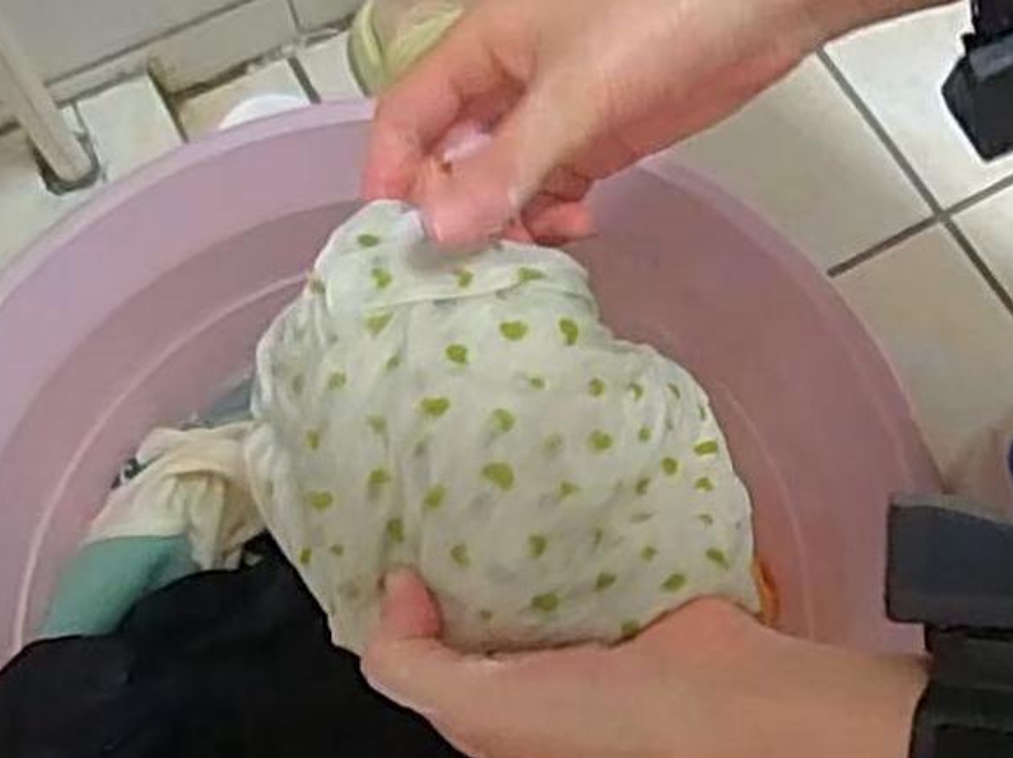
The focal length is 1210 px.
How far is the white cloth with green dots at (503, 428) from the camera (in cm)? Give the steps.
Endpoints: (243, 449), (730, 452)
Physical span ≈ 14.6 cm
Apparent span = √((730 − 243)² + (452 − 449)²) = 487 px
Distance = focal length × physical span ÷ apparent span = 1210 × 14.6 ÷ 487 = 36.3 cm
